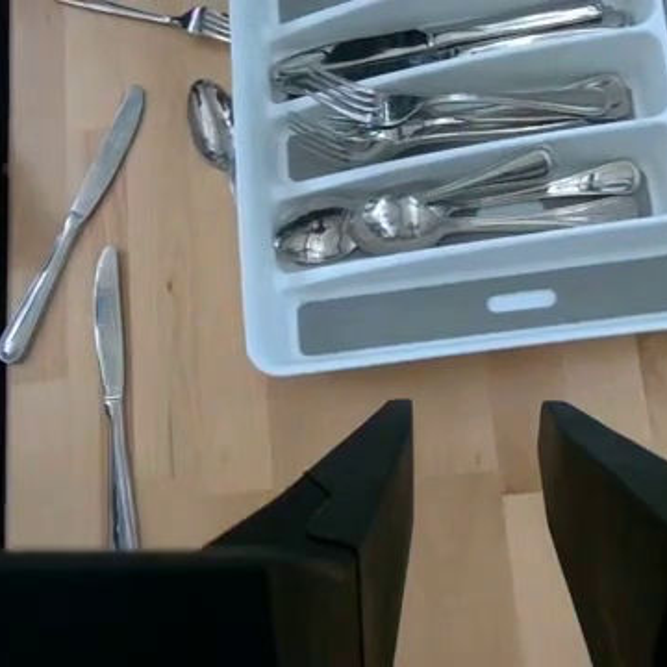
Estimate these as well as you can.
[request] Lining up with the fork @ 373,108 — what's the left/right and up/down move for the gripper?
[reply] left by 44 mm, up by 55 mm
[request] Estimate the sideways and vertical offset of the spoon @ 208,102 from the gripper's line of sight.
[reply] left by 158 mm, up by 59 mm
[request] Side offset from my fingertips to the knife @ 117,141?
[reply] left by 233 mm
[request] Tool tip moves 800 mm along its heading. Still short of the knife @ 117,141 afterwards? Write 1 for yes and 0 for no.
[reply] 0
[request] Is the gripper going to be short of the fork @ 373,108 even after moving 500 mm in the direction it points? Write 1 for yes and 0 for no.
[reply] 0
